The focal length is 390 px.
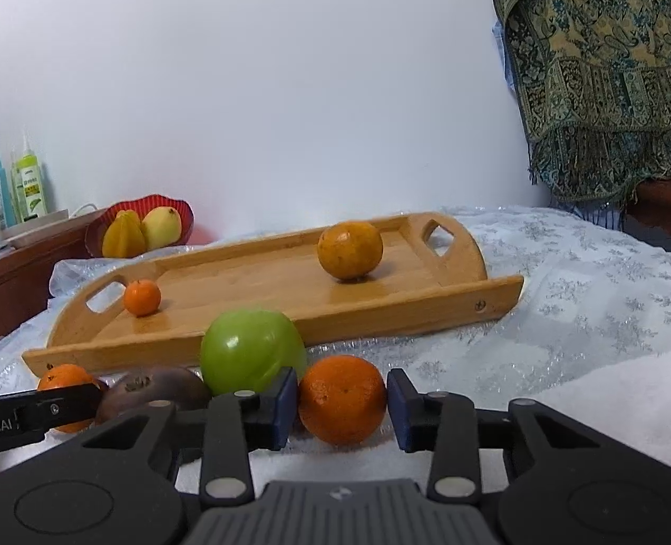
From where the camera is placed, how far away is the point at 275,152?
2.535ft

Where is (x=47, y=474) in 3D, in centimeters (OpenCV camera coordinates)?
(-5.2, 3.6, 4.9)

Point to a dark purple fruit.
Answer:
(152, 393)

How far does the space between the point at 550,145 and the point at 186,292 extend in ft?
2.107

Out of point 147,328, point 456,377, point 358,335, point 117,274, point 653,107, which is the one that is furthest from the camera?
point 653,107

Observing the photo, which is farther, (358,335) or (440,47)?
(440,47)

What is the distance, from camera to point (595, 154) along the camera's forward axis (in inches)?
23.66

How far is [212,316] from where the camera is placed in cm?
30.6

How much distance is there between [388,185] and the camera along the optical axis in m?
0.785

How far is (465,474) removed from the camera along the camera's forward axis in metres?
0.060

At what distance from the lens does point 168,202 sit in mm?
760

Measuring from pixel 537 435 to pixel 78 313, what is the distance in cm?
36.5

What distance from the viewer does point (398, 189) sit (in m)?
0.787

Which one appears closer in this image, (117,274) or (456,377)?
(456,377)

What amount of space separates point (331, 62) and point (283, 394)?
760mm

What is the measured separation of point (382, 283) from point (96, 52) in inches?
35.33

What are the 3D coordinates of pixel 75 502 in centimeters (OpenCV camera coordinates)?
(-4.2, 3.6, 4.5)

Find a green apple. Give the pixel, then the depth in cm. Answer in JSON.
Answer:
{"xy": [252, 351], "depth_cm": 18.3}

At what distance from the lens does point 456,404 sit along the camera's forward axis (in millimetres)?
90
